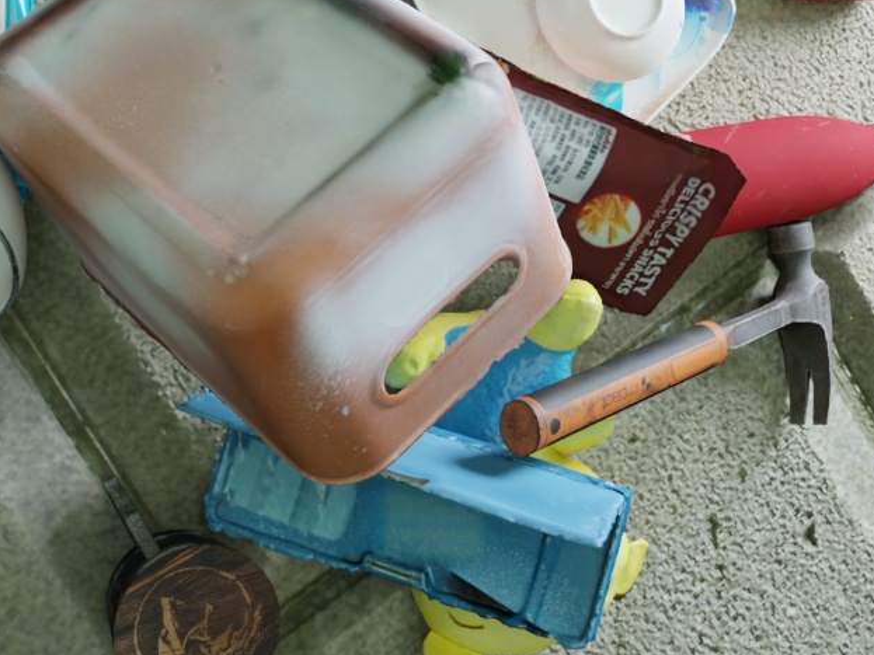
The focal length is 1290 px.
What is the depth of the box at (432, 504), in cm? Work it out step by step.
Opposite edges: (180, 404), (619, 547)
True size: about 24.2 cm
Apparent size = sqrt((619 - 180)^2 + (547 - 404)^2) = 462 px
Distance = focal length * true size / apparent size = 1290 * 24.2 / 462 = 67.6 cm
